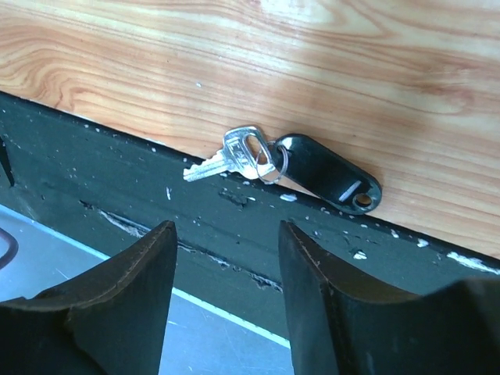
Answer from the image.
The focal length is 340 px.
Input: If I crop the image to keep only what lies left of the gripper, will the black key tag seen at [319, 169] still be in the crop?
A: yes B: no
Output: B
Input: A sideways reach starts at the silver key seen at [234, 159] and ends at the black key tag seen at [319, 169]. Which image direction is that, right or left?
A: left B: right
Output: B
